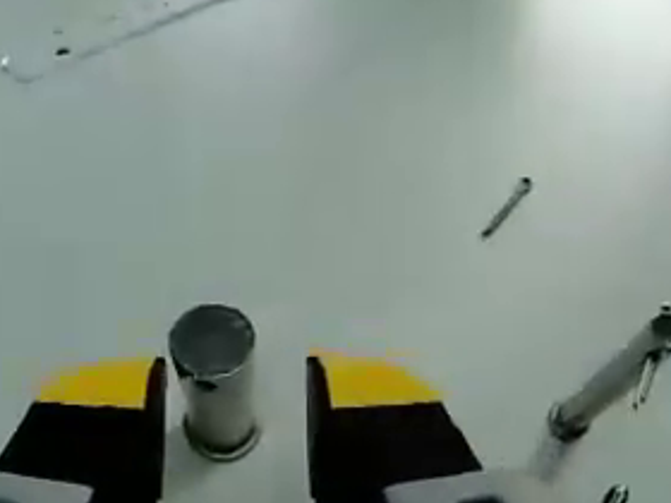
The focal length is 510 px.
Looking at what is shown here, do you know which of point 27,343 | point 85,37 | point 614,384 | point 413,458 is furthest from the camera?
point 85,37

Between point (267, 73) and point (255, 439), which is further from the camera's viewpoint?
point (267, 73)

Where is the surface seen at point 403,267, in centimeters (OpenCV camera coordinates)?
(2.9, 0.7, 21.7)

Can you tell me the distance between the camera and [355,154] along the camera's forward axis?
26.0 cm

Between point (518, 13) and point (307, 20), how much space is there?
0.216 m

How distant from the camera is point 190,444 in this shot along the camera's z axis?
0.155 meters

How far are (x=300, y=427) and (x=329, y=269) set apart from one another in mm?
70

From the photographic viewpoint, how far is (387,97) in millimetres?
300

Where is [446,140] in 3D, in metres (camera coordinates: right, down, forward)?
(0.064, -0.060, 0.279)

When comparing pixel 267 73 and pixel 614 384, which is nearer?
pixel 614 384

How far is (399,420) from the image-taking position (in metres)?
0.098

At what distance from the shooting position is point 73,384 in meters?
0.092

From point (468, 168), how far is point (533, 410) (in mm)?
135

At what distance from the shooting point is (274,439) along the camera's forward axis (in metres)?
0.163

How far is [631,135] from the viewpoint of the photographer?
0.311m

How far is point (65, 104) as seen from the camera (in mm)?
258

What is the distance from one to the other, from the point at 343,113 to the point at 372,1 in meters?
0.178

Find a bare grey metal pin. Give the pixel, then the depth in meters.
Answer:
(212, 382), 0.108 meters
